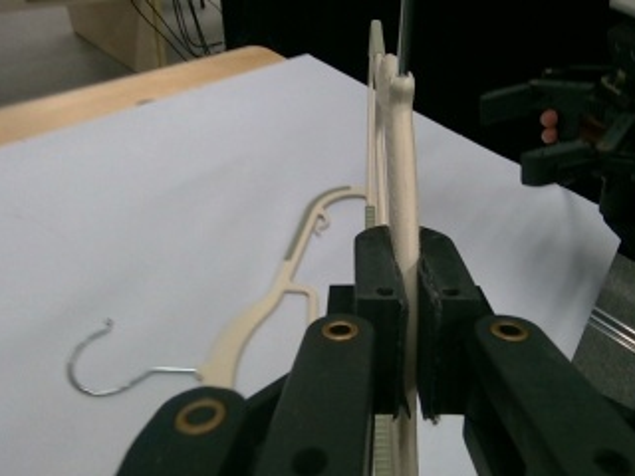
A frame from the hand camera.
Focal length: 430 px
which of pixel (74, 143) and pixel (463, 375) does the camera see from farther away Pixel (74, 143).
How far apart are pixel (429, 254) and pixel (74, 143) in real space, point to point? 43.1 cm.
How far into the scene is pixel (189, 381), counting from the camera? 27.5 cm.
Figure out whether pixel (60, 254) or pixel (429, 254) is nearer the camera. Pixel (429, 254).
What's nearer the camera in this picture, pixel (407, 203) or pixel (34, 68)? Pixel (407, 203).
How far off is pixel (407, 203) from pixel (34, 68)? 194.5 cm.
